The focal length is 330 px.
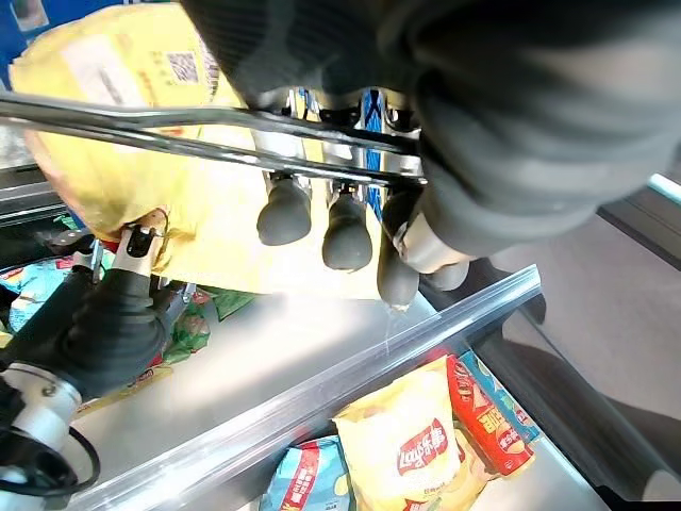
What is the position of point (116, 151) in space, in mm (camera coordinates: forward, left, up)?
(172, 120, 64)

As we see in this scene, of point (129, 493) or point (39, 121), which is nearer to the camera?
point (39, 121)

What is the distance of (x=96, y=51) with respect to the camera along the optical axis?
0.572 feet

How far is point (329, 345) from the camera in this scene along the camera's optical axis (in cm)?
76.1

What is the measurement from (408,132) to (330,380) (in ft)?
1.119

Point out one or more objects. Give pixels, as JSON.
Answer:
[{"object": "bag", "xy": [139, 154]}]

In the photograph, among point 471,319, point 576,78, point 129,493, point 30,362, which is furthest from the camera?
point 471,319

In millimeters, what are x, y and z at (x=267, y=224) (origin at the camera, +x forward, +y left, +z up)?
(106, 26, 16)

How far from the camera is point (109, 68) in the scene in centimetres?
17.8

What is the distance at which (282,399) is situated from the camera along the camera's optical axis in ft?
1.202

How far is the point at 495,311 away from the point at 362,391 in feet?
0.880

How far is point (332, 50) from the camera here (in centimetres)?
6.6

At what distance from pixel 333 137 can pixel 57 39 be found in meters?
0.185

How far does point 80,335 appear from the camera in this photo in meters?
0.180

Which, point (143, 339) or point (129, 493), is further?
point (129, 493)

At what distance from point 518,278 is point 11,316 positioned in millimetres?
791

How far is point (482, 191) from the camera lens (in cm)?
6.3

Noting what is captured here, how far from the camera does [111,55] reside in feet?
0.580
